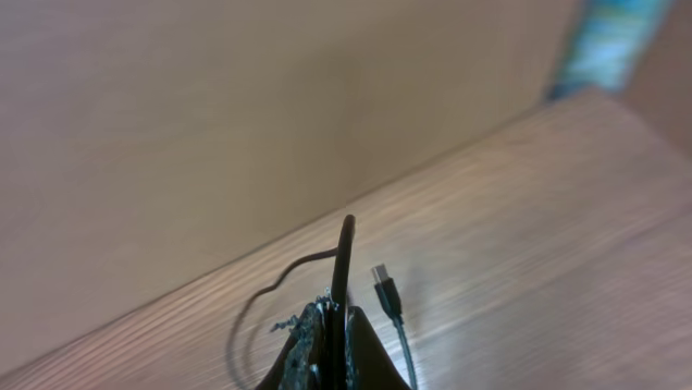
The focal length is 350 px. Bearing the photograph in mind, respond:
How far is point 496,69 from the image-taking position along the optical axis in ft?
1.09

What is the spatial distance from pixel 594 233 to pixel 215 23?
0.37 meters

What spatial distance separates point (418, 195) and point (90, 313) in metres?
0.39

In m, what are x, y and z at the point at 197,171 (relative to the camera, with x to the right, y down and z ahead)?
(-0.122, -0.019, 0.287)

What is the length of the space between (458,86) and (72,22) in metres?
0.29

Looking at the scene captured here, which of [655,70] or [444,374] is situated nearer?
[444,374]

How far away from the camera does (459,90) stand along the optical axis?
13.19 inches

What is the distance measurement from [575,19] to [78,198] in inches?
17.55

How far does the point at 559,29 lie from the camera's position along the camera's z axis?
1.059 feet

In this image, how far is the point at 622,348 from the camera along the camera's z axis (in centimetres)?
29.5

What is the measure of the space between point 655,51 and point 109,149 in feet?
1.69

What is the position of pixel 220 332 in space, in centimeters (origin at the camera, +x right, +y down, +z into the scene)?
(-14.0, 15.3, 39.1)

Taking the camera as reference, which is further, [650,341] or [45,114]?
[650,341]

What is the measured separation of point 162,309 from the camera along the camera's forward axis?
1.385 ft

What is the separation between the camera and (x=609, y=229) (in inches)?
13.29

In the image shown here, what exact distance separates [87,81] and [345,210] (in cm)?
27.7

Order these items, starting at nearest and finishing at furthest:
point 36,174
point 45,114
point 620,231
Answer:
point 45,114 < point 36,174 < point 620,231

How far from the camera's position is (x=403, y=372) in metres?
0.33

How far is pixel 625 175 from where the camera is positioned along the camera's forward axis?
355 millimetres

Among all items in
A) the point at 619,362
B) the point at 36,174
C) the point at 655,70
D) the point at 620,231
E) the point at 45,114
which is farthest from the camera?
the point at 655,70

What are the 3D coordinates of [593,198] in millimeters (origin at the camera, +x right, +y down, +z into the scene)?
(248, 4, 354)

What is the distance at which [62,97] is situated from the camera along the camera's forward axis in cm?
20.3

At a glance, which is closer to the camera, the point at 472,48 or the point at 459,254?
the point at 472,48
